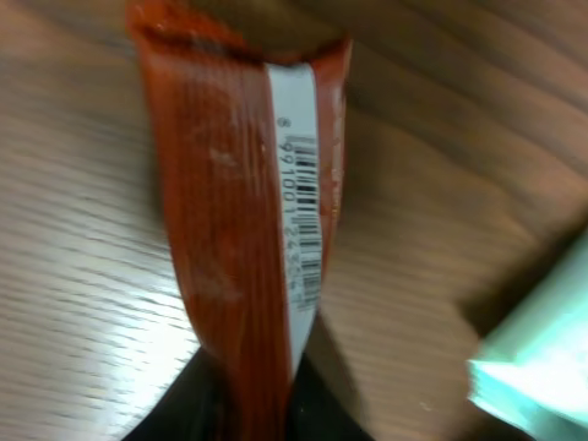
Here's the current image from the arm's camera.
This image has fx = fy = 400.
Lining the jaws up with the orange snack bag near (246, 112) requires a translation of 0 in to the right and 2 in up.
